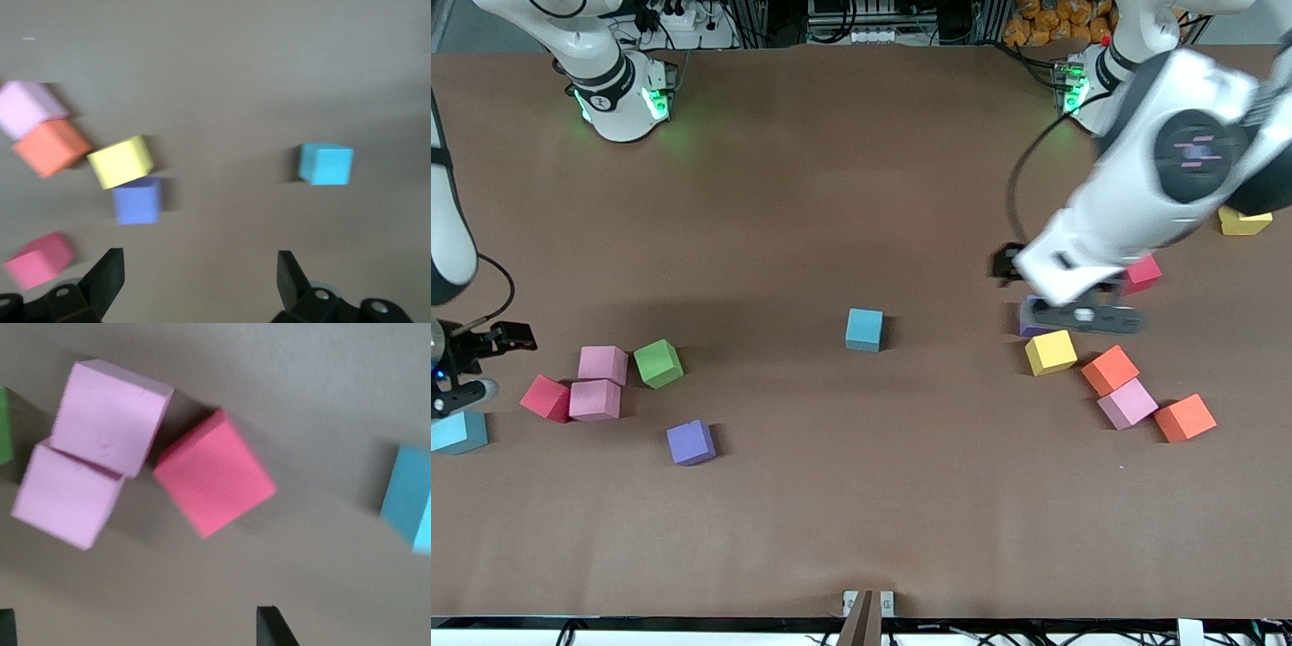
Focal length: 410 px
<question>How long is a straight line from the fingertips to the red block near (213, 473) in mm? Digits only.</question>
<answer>131</answer>
